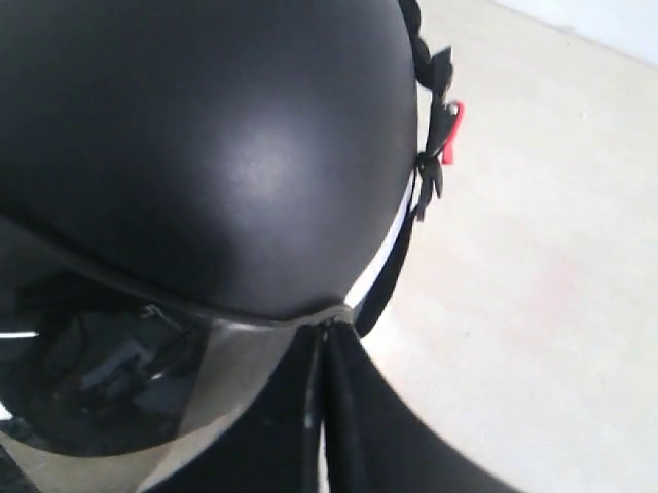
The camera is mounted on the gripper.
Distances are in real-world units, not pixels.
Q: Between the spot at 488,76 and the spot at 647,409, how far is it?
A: 37.1 cm
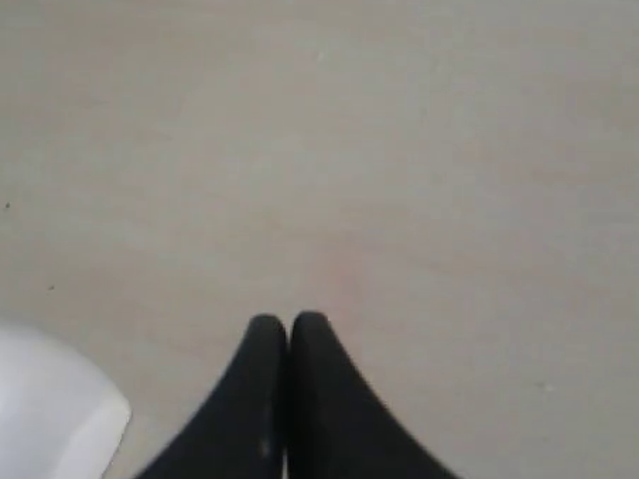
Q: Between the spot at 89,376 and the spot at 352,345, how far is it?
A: 16.5 cm
